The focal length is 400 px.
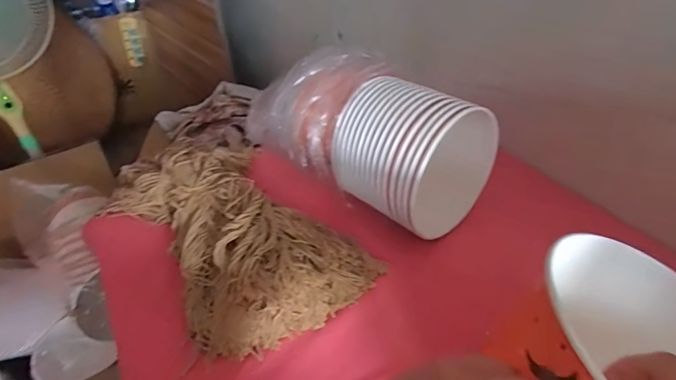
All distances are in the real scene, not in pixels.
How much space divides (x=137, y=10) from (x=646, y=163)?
2.288 meters

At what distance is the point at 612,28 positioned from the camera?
48.2cm

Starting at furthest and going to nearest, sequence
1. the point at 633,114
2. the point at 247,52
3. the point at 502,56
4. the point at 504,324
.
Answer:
the point at 247,52 → the point at 502,56 → the point at 633,114 → the point at 504,324

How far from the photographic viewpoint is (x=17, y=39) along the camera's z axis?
1.067 meters

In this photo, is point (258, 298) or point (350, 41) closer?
point (258, 298)

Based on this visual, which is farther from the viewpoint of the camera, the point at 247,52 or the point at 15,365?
the point at 247,52

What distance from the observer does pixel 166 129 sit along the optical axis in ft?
3.499

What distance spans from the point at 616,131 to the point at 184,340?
538 mm

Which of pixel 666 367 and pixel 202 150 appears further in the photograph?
pixel 202 150

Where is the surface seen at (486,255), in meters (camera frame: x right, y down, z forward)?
(0.178, 0.079, 0.474)

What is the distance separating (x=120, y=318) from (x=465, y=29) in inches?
21.43

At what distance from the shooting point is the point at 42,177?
1066 mm

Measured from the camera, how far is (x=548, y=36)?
0.511m

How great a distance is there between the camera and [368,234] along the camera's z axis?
50.5 centimetres

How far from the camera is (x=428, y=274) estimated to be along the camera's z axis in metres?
0.461

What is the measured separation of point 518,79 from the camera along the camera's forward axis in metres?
0.526

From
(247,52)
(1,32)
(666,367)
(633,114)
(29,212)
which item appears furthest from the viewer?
(247,52)

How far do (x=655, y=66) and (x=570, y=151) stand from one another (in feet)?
0.411

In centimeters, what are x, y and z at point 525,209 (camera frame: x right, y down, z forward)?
(23.8, 2.5, 50.4)

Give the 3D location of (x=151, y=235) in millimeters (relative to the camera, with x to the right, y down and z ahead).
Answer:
(-235, 58, 502)

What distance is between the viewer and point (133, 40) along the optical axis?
1.970m

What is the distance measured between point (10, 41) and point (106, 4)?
968 millimetres

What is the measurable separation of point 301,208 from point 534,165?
1.073 ft
